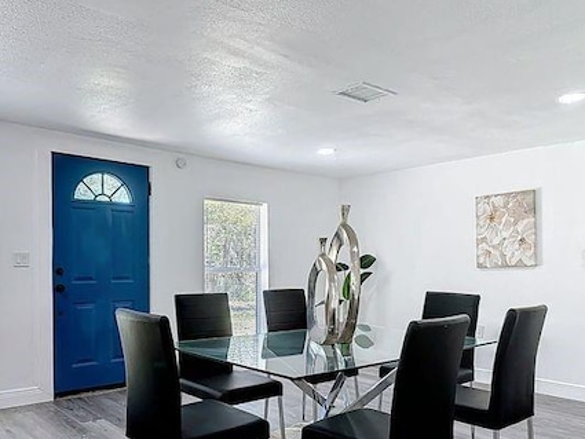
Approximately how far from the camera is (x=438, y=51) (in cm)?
274

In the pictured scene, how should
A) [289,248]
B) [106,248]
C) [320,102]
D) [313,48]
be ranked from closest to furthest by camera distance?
1. [313,48]
2. [320,102]
3. [106,248]
4. [289,248]

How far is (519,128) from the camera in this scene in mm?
4311

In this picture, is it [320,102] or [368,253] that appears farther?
[368,253]

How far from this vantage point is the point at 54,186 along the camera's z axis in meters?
4.15

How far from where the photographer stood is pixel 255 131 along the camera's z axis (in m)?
4.25

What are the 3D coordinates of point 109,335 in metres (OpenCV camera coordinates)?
(-1.64, 1.03, 4.39)

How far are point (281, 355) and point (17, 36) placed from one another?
79.5 inches

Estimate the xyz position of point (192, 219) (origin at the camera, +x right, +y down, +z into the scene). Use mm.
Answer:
(-1017, 4, 5096)

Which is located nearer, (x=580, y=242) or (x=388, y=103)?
(x=388, y=103)

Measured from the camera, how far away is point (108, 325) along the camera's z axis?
4.38 m

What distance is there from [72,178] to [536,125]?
378cm

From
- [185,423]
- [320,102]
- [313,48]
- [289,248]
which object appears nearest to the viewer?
[185,423]

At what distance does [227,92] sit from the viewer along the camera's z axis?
3.28 meters

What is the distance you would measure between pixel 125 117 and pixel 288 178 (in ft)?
8.65

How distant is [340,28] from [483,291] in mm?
3686

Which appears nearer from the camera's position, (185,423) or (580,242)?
(185,423)

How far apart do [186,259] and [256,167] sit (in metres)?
1.39

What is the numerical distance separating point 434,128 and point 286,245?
2374mm

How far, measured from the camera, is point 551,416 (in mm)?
4051

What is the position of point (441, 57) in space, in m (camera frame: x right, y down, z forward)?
(0.76, -0.83, 2.81)

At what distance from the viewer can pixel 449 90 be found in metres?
3.34

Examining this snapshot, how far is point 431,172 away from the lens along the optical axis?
5.81 metres
